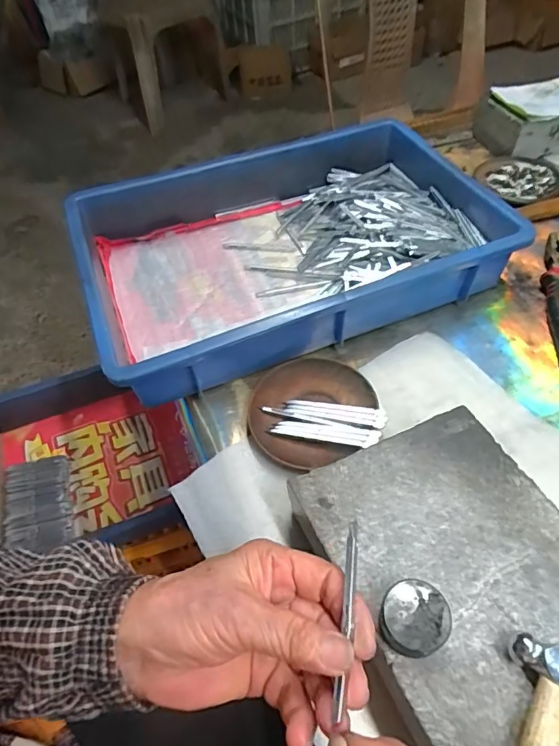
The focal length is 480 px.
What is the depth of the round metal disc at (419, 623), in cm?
28.1
